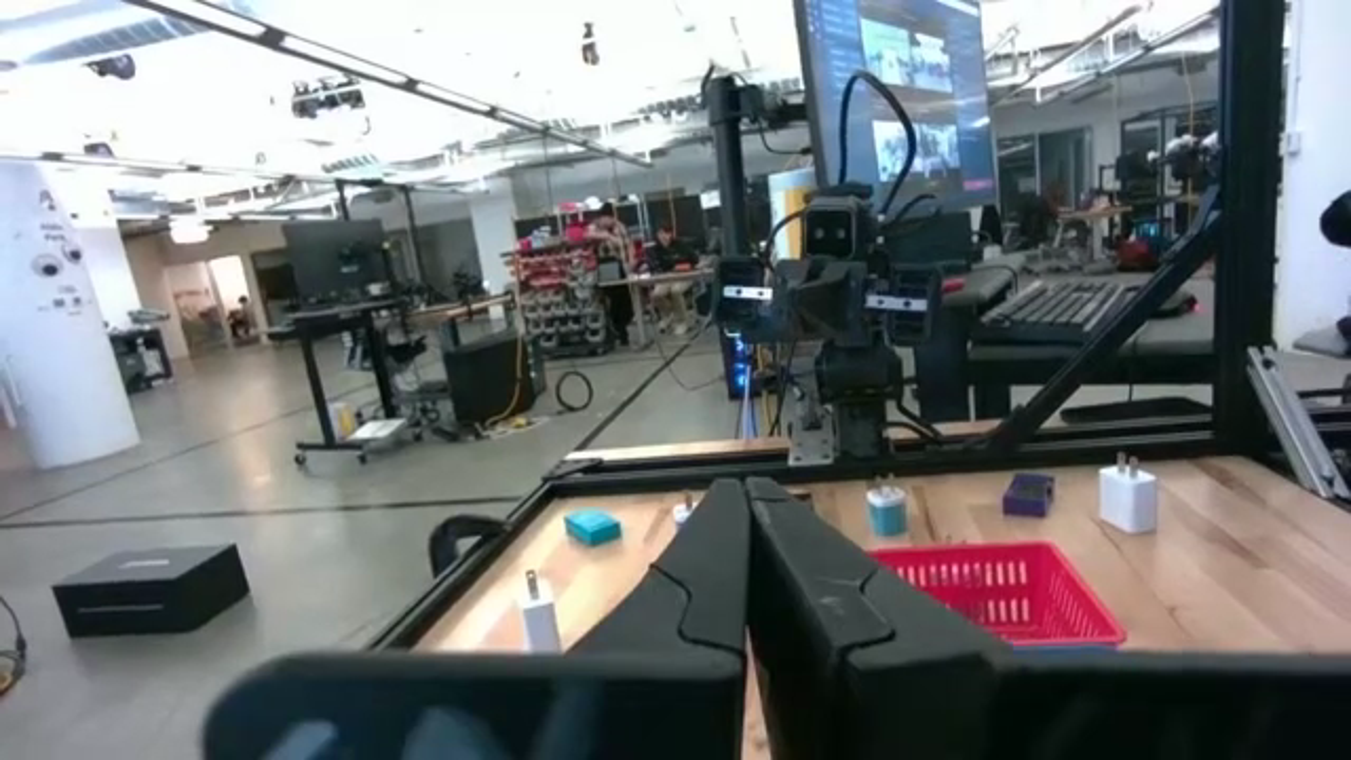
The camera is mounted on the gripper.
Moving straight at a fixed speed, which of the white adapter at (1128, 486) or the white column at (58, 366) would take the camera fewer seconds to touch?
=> the white adapter
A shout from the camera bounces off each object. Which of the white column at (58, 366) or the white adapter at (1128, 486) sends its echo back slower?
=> the white column
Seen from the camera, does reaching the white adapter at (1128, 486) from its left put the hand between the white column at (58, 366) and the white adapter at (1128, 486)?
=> yes
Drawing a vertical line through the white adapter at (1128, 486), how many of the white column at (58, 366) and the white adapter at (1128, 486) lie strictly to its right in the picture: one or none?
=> none
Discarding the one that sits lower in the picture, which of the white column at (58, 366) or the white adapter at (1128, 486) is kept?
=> the white column
